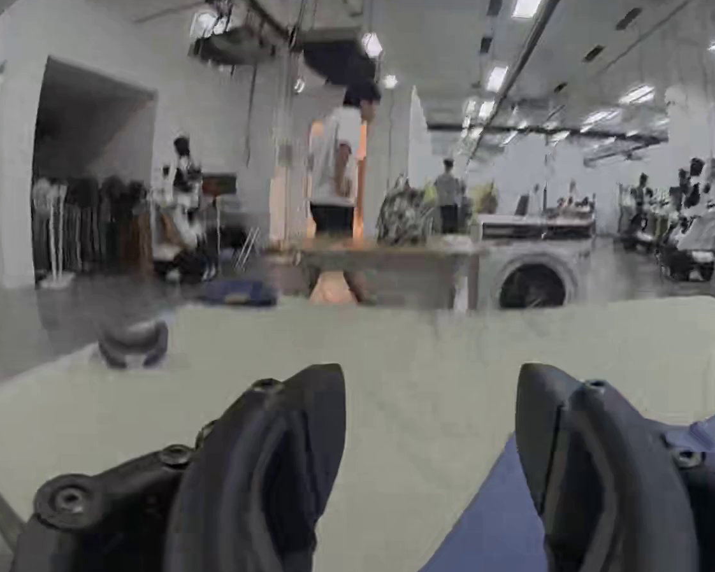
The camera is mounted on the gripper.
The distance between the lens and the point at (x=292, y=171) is 6.778 m.
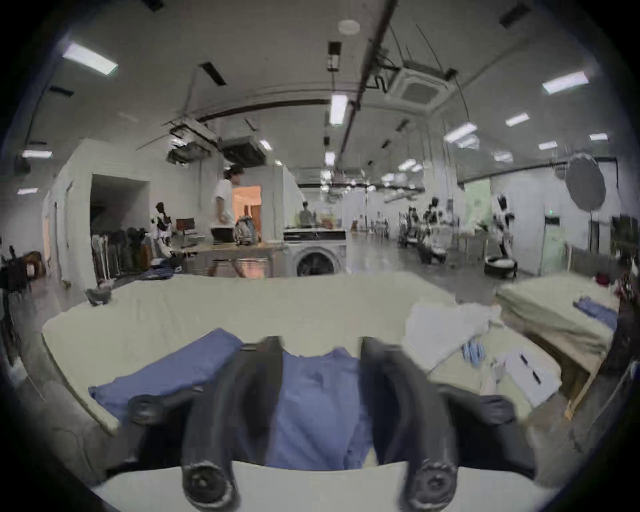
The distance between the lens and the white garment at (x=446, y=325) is 0.491 m.
